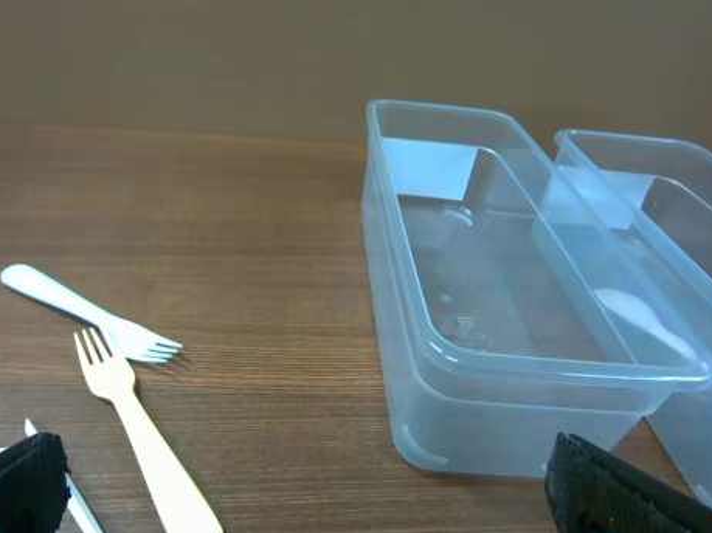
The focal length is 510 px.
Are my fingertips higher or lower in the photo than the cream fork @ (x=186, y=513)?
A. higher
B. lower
A
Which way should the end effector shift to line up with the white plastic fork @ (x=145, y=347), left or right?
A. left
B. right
A
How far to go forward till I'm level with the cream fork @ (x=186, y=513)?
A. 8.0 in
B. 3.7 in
B
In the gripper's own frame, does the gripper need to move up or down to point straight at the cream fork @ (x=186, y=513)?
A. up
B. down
B
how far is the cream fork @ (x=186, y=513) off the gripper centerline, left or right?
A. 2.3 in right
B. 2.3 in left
B
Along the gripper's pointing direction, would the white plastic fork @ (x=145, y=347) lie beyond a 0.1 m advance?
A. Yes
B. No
A
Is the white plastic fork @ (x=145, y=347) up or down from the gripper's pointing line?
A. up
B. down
B
